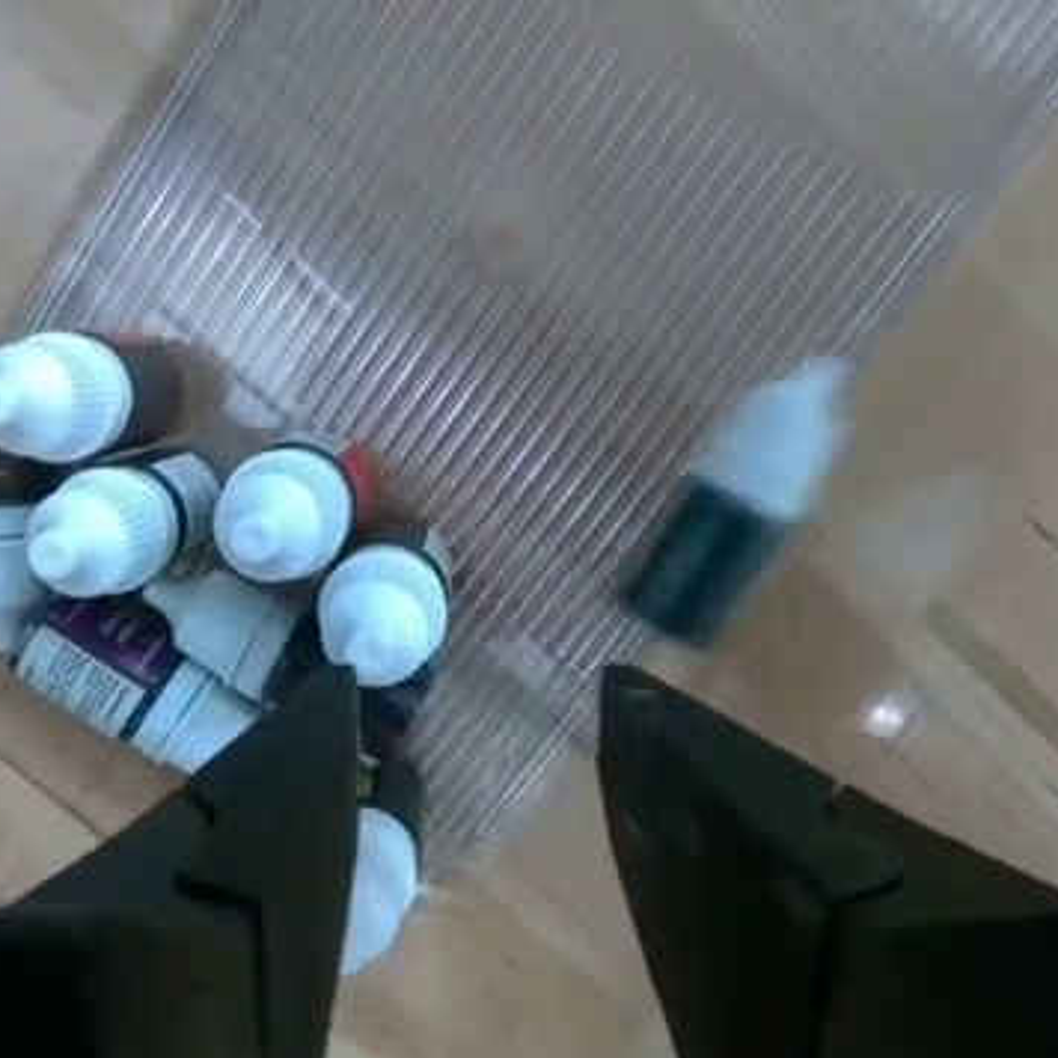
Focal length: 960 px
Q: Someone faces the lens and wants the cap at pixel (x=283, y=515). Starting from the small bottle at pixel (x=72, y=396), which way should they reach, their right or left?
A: left
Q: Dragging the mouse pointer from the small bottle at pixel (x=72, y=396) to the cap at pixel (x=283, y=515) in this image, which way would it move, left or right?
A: right
